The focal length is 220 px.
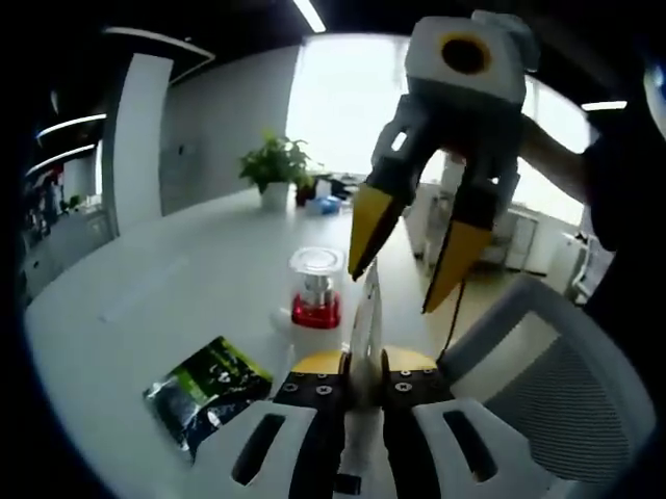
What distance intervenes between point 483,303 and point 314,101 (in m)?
2.600

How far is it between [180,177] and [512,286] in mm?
3272

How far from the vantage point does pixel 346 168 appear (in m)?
2.212

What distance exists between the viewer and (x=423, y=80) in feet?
0.310

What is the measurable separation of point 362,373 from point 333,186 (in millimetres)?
1228

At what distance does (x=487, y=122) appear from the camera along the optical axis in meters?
0.092

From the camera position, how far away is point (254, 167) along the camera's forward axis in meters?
0.856

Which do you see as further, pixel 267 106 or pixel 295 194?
pixel 267 106

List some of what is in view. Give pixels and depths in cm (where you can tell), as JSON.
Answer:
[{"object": "grey mesh chair", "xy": [541, 374]}, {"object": "potted plant", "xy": [276, 164], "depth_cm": 85.9}, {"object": "white table", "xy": [156, 281]}, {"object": "small jar", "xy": [315, 290], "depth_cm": 14.5}, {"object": "thin white flat packet", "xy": [362, 309], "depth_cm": 11.6}, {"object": "dark green sachet", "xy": [209, 385], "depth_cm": 18.2}]

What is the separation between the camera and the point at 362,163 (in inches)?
85.77

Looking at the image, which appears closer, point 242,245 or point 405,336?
point 405,336

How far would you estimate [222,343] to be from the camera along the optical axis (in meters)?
0.247

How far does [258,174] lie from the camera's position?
855 mm

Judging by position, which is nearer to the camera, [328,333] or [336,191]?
[328,333]

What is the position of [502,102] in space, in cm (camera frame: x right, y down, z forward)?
(7.8, -8.1, 7.6)

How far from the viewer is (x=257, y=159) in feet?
2.797

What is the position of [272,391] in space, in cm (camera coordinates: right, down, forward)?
(-9.1, 15.1, 20.0)

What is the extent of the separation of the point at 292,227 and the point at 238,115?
2.224 metres
